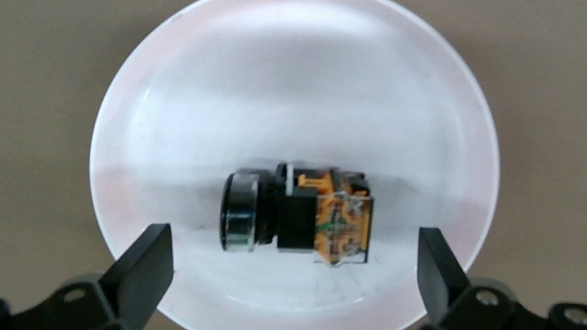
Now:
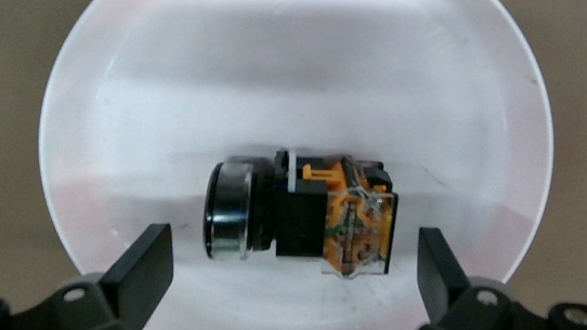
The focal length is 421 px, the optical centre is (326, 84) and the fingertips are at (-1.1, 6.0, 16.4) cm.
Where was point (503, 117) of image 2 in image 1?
[460, 136]
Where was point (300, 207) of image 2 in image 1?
[296, 208]
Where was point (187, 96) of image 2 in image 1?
[207, 118]
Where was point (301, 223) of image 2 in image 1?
[297, 221]
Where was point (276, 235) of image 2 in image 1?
[277, 231]
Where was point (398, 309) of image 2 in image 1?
[380, 298]
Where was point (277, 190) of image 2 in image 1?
[278, 195]
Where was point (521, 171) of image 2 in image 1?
[475, 179]
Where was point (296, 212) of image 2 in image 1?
[293, 212]
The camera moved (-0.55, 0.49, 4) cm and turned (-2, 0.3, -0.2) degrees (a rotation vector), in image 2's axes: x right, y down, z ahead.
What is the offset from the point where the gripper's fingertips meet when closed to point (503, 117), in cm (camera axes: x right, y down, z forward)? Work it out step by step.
In image 1: (460, 136)
Lens distortion: small
Corrected for the turn = (460, 136) rotated by (2, -0.3, 0.2) degrees = (457, 122)
Shift in x = 457 - 503 = -46 px
Pixels from centre = 457 - 326 = 131 px
Depth = (focal length × move right - pixels from centre × move ahead) / shift = (421 × (-0.55) - 131 × 4) / (-46) = (-231.55 - 524) / (-46) = -755.55 / (-46) = 16.4 cm
Right of the camera = (x - centre x) × depth / focal length = (503 - 326) × 16.4 / 421 = 6.9 cm
Down from the camera = (y - centre y) × depth / focal length = (117 - 84) × 16.4 / 421 = 1.3 cm
Offset = (right, down, depth) - fingertips = (6.9, 1.3, 16.4) - (-1.1, 6.0, 16.4) = (8.0, -4.7, 0.0) cm
Between the fingers? no
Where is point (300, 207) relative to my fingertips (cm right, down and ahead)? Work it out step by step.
In image 1: (296, 208)
Lens distortion: small
Corrected for the turn = (296, 208) rotated by (2, -0.3, 0.2) degrees = (294, 192)
Shift in y = 192 - 207 = -15 px
Pixels from centre = 192 - 84 = 108 px
Depth = (focal length × move down - pixels from centre × move ahead) / shift = (421 × 0.49 - 108 × 4) / (-15) = (206.29 - 432) / (-15) = -225.71 / (-15) = 15.0 cm
Right of the camera = (x - centre x) × depth / focal length = (300 - 326) × 15.0 / 421 = -0.9 cm
Down from the camera = (y - centre y) × depth / focal length = (207 - 84) × 15.0 / 421 = 4.4 cm
Offset = (right, down, depth) - fingertips = (-0.9, 4.4, 15.0) - (-1.1, 6.0, 16.4) = (0.2, -1.6, -1.4) cm
Between the fingers? maybe
